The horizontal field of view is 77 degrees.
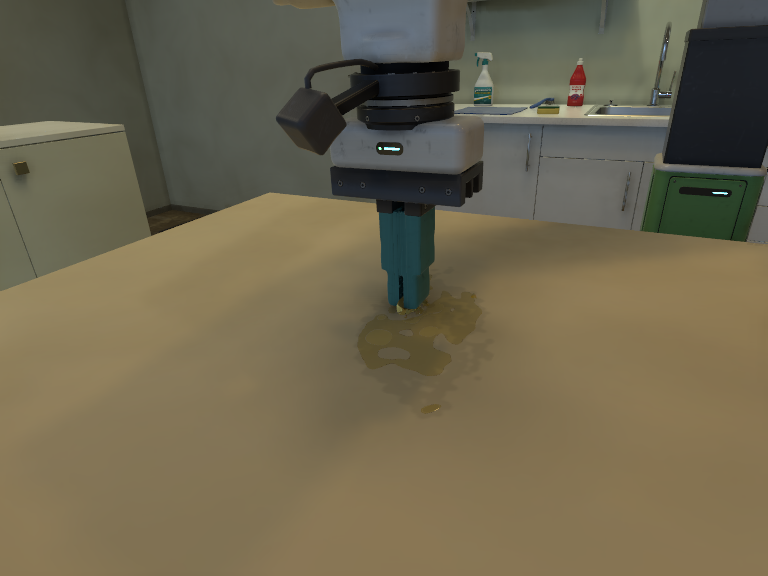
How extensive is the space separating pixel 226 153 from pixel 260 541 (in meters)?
3.98

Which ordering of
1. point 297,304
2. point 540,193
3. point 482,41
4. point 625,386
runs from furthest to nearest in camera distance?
point 482,41 → point 540,193 → point 297,304 → point 625,386

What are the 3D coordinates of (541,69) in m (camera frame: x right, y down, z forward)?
(0.845, -1.173, 2.578)

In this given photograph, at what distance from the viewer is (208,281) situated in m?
0.43

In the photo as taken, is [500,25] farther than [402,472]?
Yes

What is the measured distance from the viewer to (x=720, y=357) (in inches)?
11.80

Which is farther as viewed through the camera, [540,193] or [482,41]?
[482,41]

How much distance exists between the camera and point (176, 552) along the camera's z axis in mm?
191

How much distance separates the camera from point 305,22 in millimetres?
3074

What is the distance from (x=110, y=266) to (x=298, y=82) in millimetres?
3131

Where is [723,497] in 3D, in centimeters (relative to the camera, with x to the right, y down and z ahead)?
(14.6, 9.0, 20.6)

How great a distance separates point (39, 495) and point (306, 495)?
4.83 inches

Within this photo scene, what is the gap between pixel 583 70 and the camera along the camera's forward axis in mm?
2408

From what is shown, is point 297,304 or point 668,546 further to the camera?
point 297,304

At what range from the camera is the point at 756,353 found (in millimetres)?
302

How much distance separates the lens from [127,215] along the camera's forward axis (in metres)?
1.60

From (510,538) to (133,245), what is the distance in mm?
490

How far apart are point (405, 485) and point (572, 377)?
12.9 cm

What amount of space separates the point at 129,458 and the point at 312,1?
0.935 ft

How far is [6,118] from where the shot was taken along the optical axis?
3102 mm

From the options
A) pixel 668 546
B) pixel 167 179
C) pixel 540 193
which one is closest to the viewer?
pixel 668 546

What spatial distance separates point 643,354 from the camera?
306mm

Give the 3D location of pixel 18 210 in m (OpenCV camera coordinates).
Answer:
(-1.007, -0.213, 1.323)
